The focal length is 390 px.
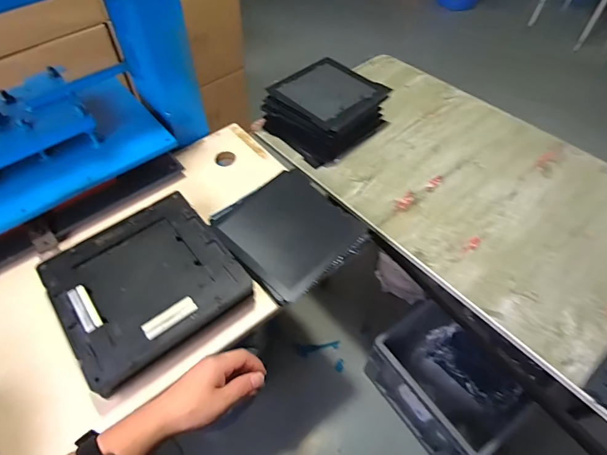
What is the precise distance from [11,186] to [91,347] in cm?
38.0

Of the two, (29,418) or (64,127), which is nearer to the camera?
(29,418)

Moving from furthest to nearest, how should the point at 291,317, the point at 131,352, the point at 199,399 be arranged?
the point at 291,317
the point at 131,352
the point at 199,399

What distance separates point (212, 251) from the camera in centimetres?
68.2

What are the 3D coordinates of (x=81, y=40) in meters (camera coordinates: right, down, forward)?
(-0.777, -0.656, 1.300)

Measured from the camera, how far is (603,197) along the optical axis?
0.928 m

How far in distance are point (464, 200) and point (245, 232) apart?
0.515 m

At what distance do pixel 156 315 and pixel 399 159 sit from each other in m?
0.692

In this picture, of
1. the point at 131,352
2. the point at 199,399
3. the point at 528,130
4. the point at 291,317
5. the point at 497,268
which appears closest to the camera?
the point at 199,399

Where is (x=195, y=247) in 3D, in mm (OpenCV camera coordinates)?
(-198, 36, 689)

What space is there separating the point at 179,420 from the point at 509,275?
2.270ft

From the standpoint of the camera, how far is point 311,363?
1.345m

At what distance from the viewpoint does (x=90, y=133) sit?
0.753 metres

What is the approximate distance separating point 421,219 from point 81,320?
2.304ft

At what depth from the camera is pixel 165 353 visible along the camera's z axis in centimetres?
60.4

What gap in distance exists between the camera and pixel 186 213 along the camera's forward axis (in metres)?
0.719

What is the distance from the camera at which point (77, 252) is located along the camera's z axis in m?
0.667

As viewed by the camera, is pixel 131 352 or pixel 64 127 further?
pixel 64 127

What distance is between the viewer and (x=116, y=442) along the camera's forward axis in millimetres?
378

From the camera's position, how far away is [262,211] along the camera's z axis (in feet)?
2.601

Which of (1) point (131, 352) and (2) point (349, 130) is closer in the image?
(1) point (131, 352)

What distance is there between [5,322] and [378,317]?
1.106m

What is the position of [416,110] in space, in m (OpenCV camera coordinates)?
(0.315, -0.330, 1.113)
